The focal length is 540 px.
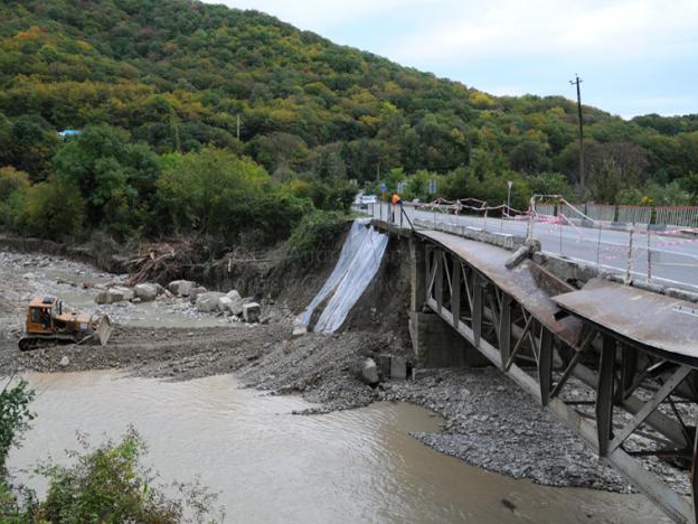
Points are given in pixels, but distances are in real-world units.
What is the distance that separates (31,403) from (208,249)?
22619 millimetres

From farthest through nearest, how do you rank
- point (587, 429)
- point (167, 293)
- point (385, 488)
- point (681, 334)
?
point (167, 293) > point (385, 488) > point (587, 429) > point (681, 334)

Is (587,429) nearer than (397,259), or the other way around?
(587,429)

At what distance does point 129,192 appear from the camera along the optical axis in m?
48.5

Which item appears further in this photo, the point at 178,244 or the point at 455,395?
the point at 178,244

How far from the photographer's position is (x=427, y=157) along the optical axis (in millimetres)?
70474

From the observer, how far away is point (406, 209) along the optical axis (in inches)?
1137

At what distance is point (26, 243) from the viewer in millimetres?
51891

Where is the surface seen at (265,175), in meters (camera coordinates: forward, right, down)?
(49.85, -7.69, -8.00)

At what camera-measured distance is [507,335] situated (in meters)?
12.1

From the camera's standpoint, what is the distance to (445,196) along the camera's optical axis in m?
40.1

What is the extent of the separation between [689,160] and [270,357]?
187 ft

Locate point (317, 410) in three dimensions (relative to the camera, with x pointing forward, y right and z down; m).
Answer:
(15.98, -0.94, 4.37)

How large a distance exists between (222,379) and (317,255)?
11.9 m

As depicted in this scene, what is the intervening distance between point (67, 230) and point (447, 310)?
4475 cm

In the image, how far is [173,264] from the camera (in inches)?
1483

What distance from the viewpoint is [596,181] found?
3440cm

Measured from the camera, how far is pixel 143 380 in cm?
1922

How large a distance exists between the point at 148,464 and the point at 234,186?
100 feet

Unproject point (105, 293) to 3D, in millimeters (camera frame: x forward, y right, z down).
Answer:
(31847, -14469, 1893)

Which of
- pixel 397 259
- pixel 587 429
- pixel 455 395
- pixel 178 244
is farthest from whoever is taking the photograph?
pixel 178 244

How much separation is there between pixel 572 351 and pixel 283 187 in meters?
31.8

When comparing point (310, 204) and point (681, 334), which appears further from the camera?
point (310, 204)
